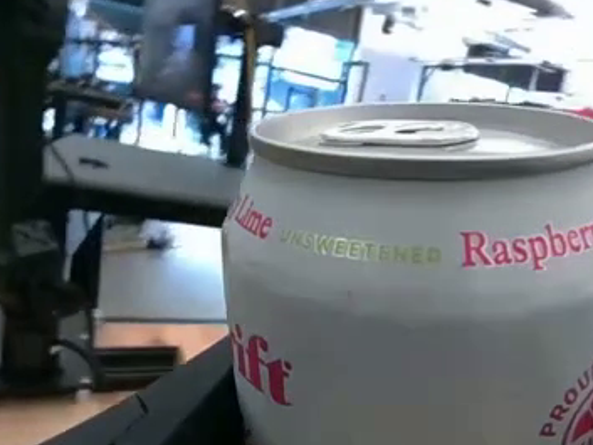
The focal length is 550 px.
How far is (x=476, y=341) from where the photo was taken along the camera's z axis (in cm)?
6.0

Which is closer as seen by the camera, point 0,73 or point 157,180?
point 0,73

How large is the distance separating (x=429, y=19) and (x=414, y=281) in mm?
5728

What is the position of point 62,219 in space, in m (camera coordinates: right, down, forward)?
(-0.407, -0.004, 1.027)

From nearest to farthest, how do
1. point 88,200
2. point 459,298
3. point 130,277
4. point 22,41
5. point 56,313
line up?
point 459,298 → point 22,41 → point 56,313 → point 88,200 → point 130,277

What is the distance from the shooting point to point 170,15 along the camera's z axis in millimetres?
1182

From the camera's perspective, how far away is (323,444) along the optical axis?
7.0 centimetres

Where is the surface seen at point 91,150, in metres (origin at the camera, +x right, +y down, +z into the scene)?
(-0.455, -0.161, 1.311)

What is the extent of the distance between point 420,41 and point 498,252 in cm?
569.6

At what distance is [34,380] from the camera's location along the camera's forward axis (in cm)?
60.8

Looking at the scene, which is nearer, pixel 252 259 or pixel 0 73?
pixel 252 259

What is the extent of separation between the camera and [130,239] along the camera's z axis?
3.78 metres

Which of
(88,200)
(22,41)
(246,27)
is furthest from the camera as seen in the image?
(246,27)

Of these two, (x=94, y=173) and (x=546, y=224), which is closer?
(x=546, y=224)

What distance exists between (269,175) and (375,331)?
2.5 cm

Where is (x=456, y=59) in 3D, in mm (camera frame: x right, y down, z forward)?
(1588, -1613, 5311)

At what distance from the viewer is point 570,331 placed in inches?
2.43

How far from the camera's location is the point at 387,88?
5472mm

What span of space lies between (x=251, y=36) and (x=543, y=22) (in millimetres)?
4706

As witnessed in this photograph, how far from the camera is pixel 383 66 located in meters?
5.42

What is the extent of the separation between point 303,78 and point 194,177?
447.4 centimetres

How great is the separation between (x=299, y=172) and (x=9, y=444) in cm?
57.6

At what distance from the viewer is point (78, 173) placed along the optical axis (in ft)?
3.44
